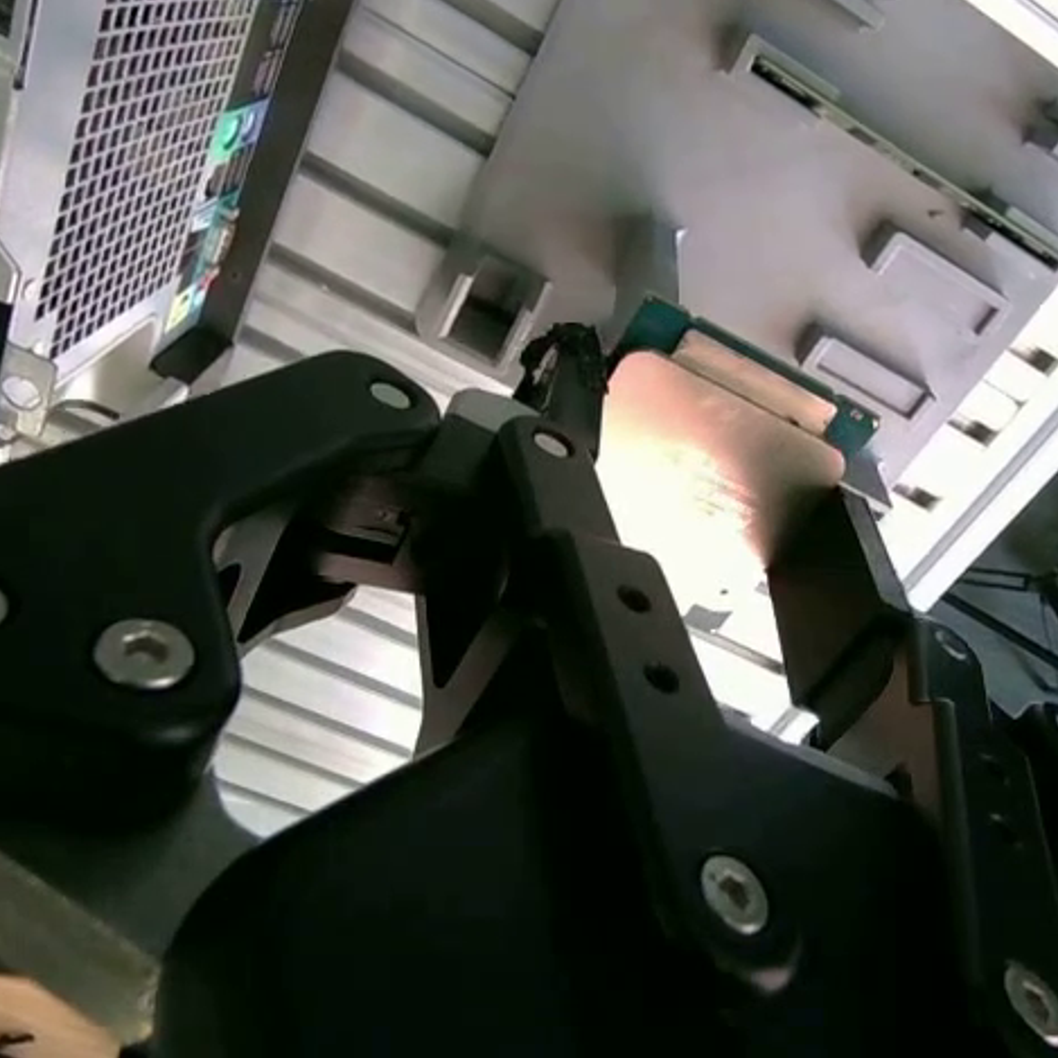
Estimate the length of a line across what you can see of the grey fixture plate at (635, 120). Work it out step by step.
Physical size ≈ 21.7 cm
Edges: (531, 73), (1054, 284)
Size in the image = √((1054 - 531)² + (284 - 73)²) = 564 px
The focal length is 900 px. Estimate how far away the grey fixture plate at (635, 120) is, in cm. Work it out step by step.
Distance from the camera = focal length · physical size / size in the image = 900 · 21.7 / 564 = 34.6 cm
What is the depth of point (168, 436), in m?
0.086
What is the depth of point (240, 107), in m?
0.288
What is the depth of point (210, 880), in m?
0.065
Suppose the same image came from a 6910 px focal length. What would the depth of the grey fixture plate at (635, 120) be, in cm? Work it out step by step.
Distance from the camera = focal length · physical size / size in the image = 6910 · 21.7 / 564 = 265.9 cm
